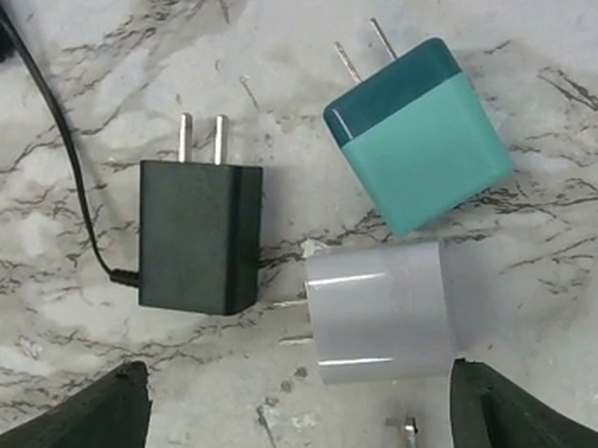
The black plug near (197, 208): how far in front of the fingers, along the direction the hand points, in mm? 74
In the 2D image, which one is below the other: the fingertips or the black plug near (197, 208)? the fingertips
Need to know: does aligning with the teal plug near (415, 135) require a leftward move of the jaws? no
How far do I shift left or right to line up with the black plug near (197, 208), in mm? left 35
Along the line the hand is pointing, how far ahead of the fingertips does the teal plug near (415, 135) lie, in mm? 74
